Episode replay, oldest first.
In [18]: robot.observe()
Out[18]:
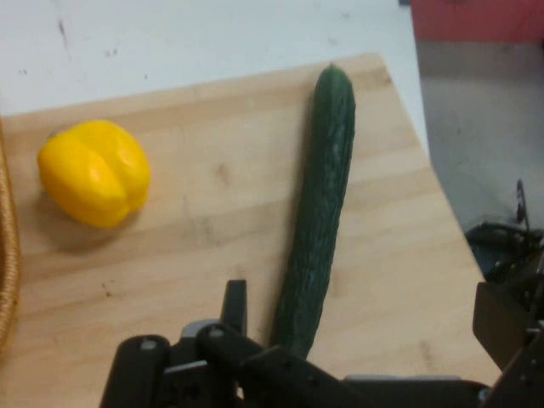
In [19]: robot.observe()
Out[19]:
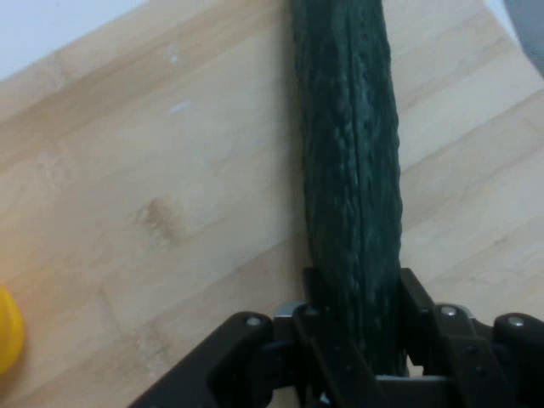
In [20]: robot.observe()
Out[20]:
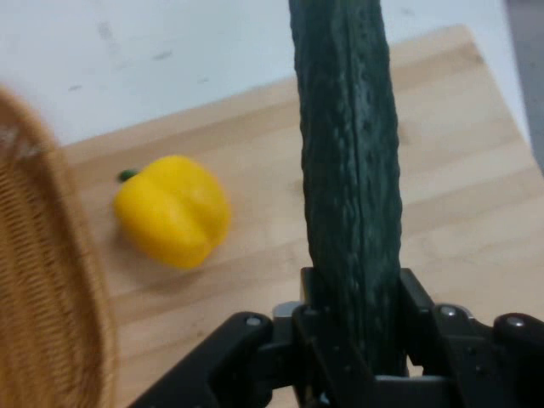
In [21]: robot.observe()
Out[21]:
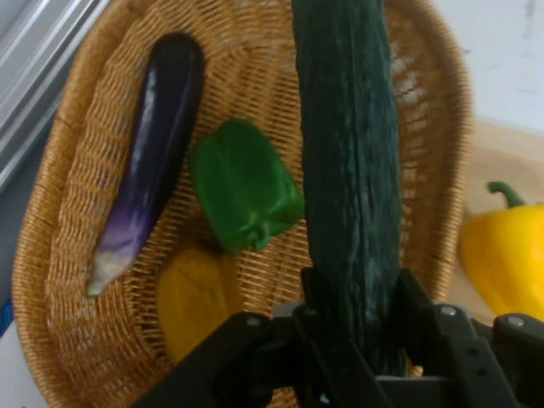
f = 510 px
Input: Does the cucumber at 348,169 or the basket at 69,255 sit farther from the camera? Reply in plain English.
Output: Depth comparison of the cucumber at 348,169 and the basket at 69,255: the farther is the basket.
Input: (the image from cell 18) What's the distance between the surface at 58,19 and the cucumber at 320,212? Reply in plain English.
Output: The Euclidean distance from the surface at 58,19 to the cucumber at 320,212 measures 336 mm.
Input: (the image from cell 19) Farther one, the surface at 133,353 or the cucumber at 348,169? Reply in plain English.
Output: Of the surface at 133,353 and the cucumber at 348,169, the camera is farther from the surface at 133,353.
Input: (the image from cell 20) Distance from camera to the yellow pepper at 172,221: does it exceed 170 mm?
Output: Yes
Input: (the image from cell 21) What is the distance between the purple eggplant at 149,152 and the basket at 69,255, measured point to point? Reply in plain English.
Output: Measured point to point, the purple eggplant at 149,152 and the basket at 69,255 are 90 mm apart.
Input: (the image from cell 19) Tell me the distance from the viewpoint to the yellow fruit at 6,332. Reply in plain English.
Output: The yellow fruit at 6,332 sits 193 mm from the camera.
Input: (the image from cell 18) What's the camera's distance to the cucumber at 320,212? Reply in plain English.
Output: Seen from the camera, the cucumber at 320,212 lies at a depth of 407 mm.
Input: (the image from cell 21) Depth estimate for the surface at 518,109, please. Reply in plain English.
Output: The camera's distance to the surface at 518,109 comes out to 388 mm.
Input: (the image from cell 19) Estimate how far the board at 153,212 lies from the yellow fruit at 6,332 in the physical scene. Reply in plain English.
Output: The board at 153,212 lies at a distance from the yellow fruit at 6,332 of about 73 mm.
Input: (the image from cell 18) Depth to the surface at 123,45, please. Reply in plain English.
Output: Looking through the camera, the surface at 123,45 is about 511 mm away.
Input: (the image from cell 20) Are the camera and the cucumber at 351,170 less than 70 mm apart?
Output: No
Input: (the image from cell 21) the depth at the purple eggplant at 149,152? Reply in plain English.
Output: The z-distance from the camera to the purple eggplant at 149,152 is 366 mm.
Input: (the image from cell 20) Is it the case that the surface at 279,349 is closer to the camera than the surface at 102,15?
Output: Yes
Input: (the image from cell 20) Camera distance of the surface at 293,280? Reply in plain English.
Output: Seen from the camera, the surface at 293,280 lies at a depth of 400 mm.
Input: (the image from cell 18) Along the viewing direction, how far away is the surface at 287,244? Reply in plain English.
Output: The surface at 287,244 has a depth from the camera of 431 mm.
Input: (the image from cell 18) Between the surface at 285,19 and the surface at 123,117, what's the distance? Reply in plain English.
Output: The Euclidean distance from the surface at 285,19 to the surface at 123,117 measures 201 mm.
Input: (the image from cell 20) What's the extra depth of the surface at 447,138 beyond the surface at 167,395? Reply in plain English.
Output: Measured from the camera, the surface at 447,138 sits behind the surface at 167,395 by 324 mm.
